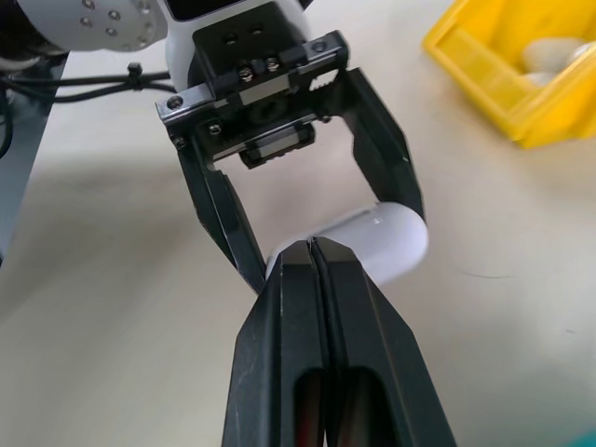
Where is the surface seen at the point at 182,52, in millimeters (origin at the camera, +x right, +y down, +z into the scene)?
(-43, -66, 141)

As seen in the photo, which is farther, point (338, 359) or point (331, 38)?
point (331, 38)

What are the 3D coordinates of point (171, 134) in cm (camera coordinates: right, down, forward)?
(-4.5, -3.3, 13.5)

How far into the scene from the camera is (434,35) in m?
0.274

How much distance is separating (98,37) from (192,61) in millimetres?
99

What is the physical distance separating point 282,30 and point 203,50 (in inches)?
1.19

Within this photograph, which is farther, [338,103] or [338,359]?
[338,103]

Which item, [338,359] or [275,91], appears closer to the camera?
[338,359]

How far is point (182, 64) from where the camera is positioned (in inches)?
5.65

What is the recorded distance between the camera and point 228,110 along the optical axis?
0.139 metres

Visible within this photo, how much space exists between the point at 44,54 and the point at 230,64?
0.489 ft

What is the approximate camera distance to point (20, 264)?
0.240 metres

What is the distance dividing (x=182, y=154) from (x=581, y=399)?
199 mm

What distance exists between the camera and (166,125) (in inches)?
5.20

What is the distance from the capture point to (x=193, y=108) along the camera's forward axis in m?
0.133

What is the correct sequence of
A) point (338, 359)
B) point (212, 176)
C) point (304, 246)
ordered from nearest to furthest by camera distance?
point (338, 359) < point (304, 246) < point (212, 176)

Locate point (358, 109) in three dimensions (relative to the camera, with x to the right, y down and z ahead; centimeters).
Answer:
(2.6, -4.5, 14.6)

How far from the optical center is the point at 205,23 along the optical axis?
0.137 m

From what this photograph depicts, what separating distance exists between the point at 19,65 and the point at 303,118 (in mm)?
180

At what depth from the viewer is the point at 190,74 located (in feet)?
0.474

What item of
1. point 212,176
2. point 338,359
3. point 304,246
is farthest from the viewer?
point 212,176

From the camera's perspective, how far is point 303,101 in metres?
0.156

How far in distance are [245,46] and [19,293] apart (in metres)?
0.209
